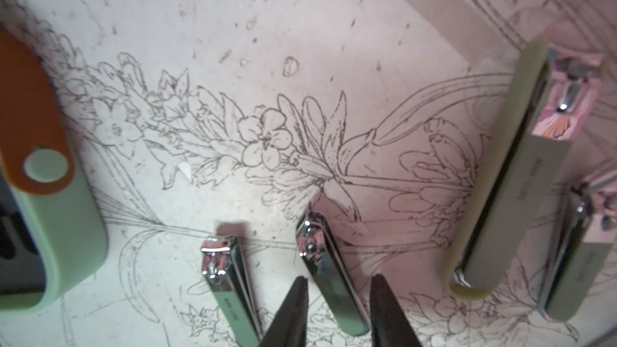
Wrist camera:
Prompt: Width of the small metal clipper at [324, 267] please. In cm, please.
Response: 1.3 centimetres

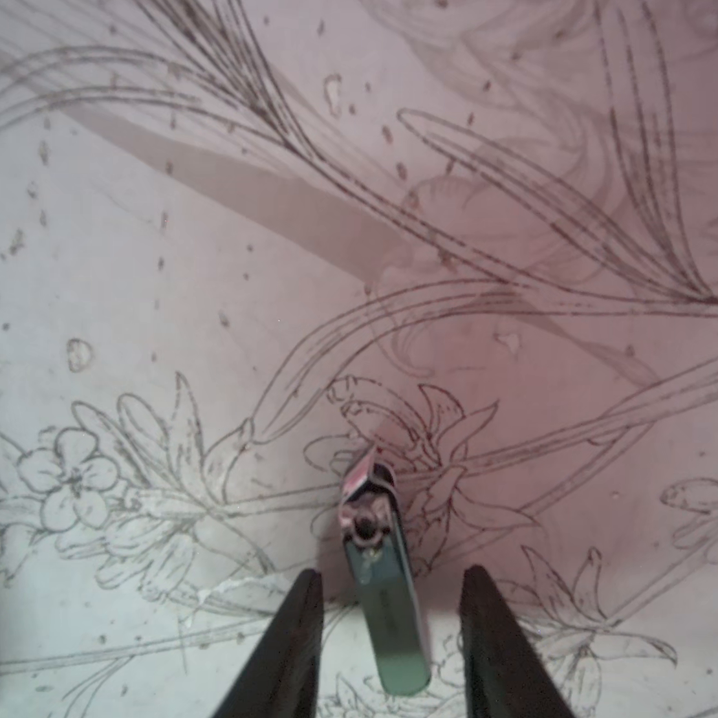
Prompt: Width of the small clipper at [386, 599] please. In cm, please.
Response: 1.2 centimetres

